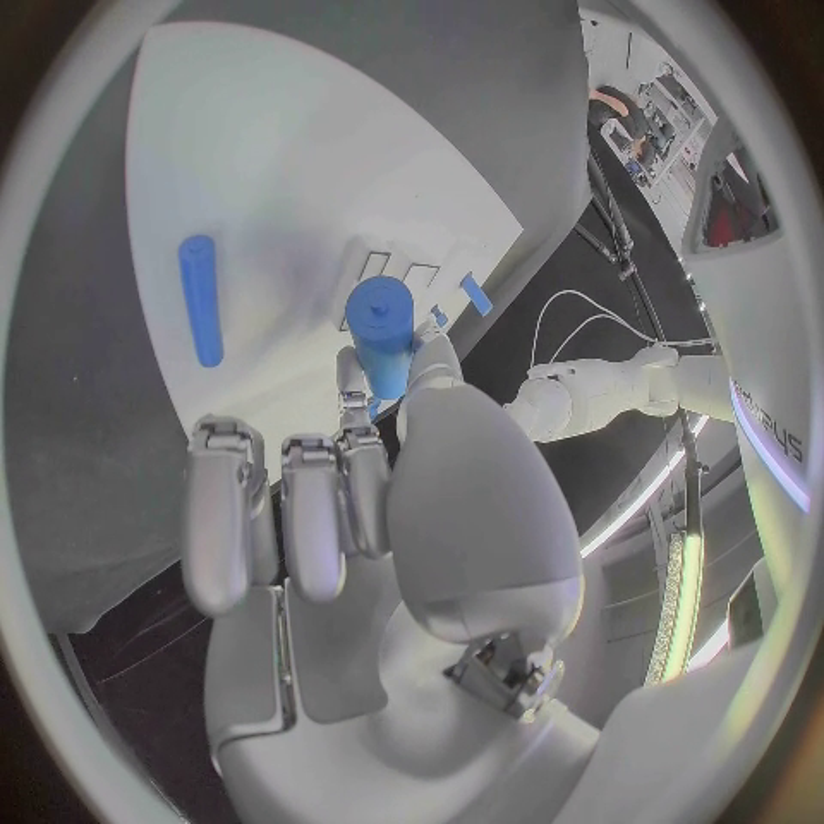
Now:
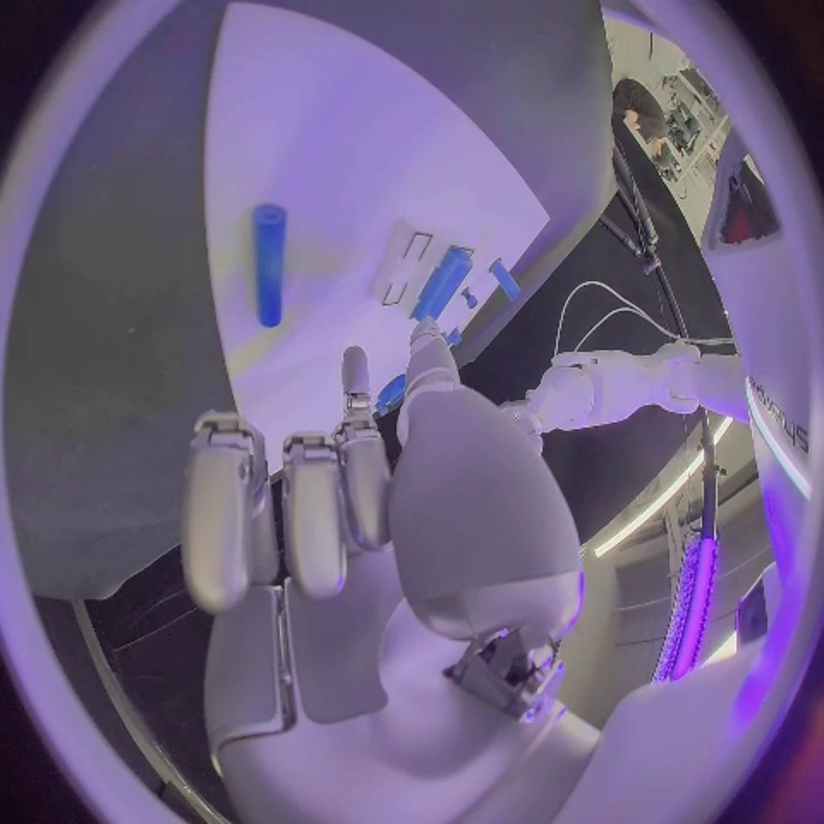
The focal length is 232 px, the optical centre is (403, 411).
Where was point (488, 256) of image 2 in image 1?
[457, 271]
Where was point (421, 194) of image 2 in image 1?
[375, 209]
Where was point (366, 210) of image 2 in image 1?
[311, 231]
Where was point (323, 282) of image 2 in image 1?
[269, 313]
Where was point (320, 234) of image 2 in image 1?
[259, 262]
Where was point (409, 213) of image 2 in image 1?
[362, 231]
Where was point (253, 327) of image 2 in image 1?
[195, 367]
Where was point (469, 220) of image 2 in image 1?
[433, 235]
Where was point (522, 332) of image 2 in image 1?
[498, 344]
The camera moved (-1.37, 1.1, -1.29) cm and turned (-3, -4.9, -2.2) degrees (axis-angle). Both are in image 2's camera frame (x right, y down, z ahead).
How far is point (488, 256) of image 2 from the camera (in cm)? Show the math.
In image 1: (457, 271)
Lens distortion: too large to triangulate
Depth by eye ≈ 23.1 cm
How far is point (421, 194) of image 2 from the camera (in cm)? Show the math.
In image 1: (375, 209)
Lens distortion: too large to triangulate
Depth by eye ≈ 11.8 cm
